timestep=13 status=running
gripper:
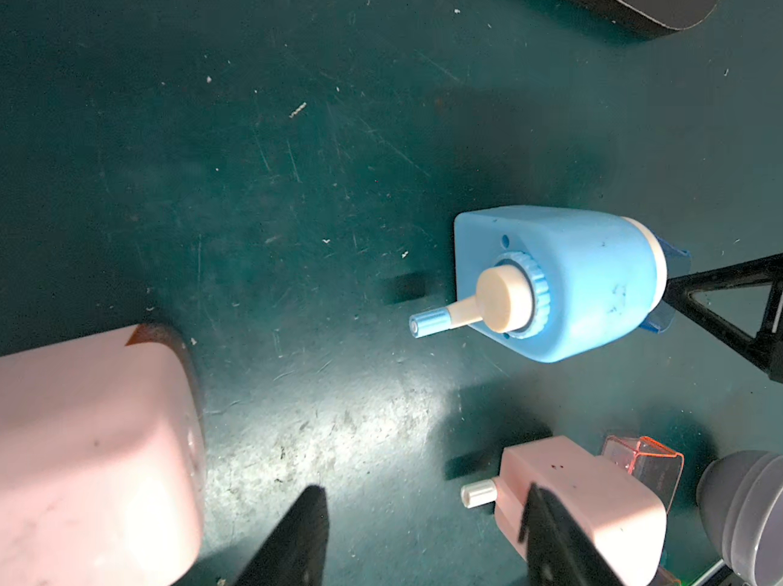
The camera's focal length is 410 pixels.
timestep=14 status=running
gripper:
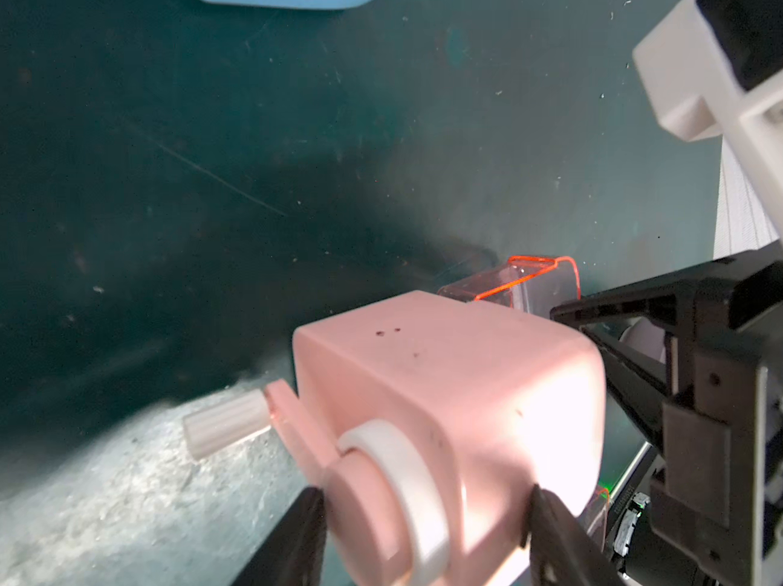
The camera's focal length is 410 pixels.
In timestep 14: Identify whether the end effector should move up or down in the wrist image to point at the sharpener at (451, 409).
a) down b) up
b) up
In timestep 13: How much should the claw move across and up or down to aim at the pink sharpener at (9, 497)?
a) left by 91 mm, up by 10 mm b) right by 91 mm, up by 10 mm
a) left by 91 mm, up by 10 mm
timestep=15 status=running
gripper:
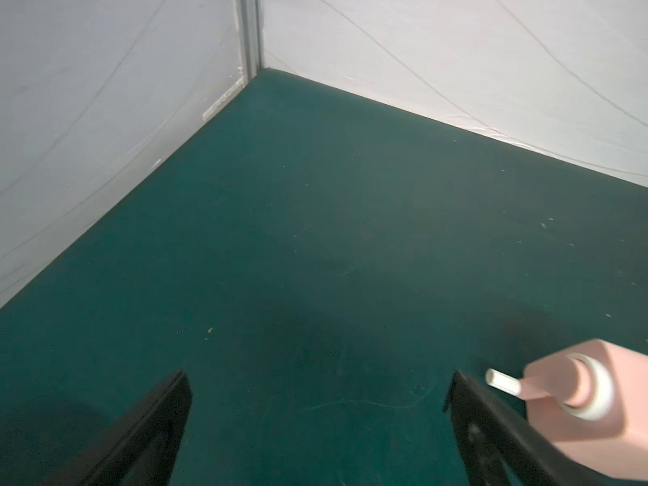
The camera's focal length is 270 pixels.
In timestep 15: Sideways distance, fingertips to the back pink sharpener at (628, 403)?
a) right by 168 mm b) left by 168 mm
a) right by 168 mm
